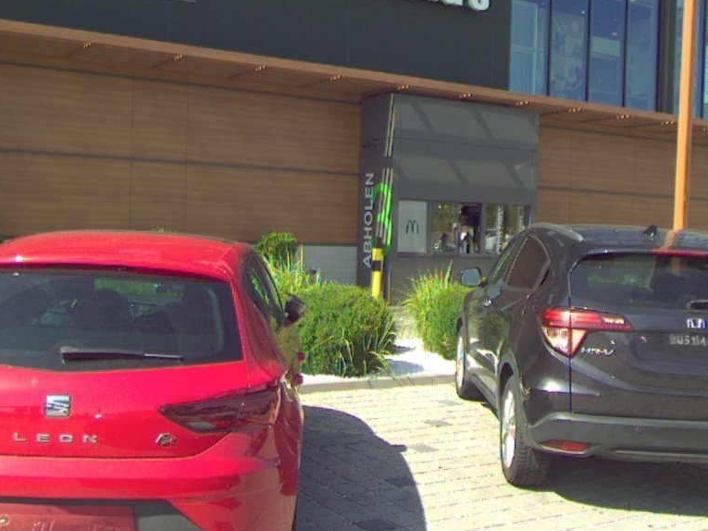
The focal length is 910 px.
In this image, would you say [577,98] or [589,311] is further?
[577,98]

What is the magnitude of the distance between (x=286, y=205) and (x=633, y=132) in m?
9.53

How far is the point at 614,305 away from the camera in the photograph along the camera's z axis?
5034 mm

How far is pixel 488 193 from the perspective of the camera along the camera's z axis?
59.5 ft

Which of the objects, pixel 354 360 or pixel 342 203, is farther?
pixel 342 203

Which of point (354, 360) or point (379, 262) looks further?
point (379, 262)

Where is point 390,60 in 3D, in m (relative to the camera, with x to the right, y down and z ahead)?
(0.72, -3.89, 17.98)

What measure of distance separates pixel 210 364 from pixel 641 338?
9.13 feet

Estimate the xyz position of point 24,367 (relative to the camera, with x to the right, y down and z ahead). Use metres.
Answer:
(-1.15, 0.34, 3.18)

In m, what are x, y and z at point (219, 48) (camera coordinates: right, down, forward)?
(-2.12, -3.30, 14.36)

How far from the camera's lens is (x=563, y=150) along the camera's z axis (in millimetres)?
20599

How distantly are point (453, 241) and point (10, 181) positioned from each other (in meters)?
8.16

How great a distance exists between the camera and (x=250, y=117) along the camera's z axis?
16442mm

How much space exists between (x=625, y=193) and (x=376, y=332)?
47.9ft

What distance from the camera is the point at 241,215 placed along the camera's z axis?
16.4 meters

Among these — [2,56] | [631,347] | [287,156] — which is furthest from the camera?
[287,156]

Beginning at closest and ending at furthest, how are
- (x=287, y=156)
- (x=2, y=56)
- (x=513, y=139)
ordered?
(x=2, y=56) → (x=287, y=156) → (x=513, y=139)

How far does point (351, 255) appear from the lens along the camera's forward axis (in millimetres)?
17750

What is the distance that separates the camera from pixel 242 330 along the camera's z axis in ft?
11.7

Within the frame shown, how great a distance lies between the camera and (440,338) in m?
9.87

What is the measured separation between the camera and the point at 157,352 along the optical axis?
3.27 m

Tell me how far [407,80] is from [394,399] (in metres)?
9.63

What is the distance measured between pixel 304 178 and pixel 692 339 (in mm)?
12506
